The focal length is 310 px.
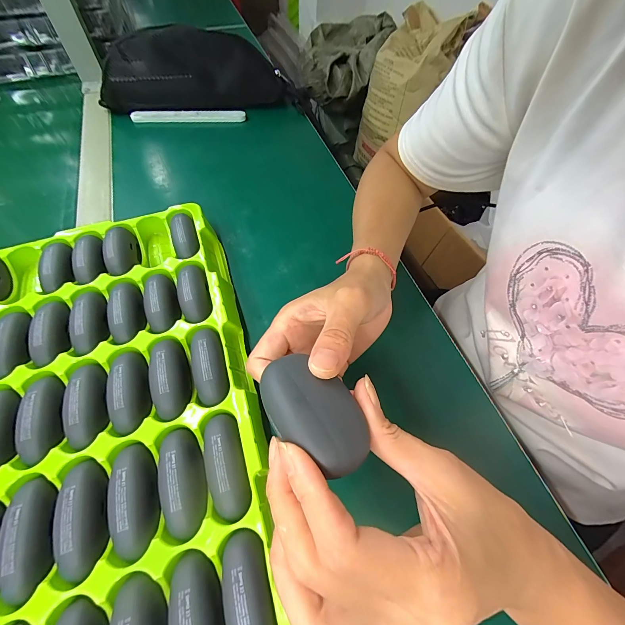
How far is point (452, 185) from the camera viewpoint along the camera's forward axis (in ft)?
1.042

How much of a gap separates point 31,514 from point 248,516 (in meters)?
0.135

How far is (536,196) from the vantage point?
0.210 metres

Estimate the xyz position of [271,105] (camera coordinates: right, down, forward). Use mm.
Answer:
(-68, -339, 503)

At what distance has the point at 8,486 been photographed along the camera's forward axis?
0.658 ft

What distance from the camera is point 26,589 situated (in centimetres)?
17.5

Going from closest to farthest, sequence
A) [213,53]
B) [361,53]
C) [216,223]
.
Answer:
[216,223], [213,53], [361,53]

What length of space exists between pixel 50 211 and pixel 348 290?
878 millimetres

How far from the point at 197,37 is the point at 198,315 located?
0.437 meters

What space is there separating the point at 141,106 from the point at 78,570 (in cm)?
58.0

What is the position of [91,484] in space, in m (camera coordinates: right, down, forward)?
(-0.146, 0.113, 0.202)

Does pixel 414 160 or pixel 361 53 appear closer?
pixel 414 160

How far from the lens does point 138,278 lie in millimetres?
289

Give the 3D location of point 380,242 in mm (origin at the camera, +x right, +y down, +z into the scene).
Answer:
(62, -64, 281)

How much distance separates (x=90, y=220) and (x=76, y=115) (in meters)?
0.420

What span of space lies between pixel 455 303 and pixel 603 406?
0.209 metres

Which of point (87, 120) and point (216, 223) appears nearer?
point (216, 223)

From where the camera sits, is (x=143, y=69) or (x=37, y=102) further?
(x=37, y=102)

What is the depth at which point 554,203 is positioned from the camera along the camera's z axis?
201 mm

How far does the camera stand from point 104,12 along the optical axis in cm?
53.1

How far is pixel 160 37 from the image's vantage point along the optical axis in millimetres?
441

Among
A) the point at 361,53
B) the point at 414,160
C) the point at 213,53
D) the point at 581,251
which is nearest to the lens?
the point at 581,251

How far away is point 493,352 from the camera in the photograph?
0.959 ft
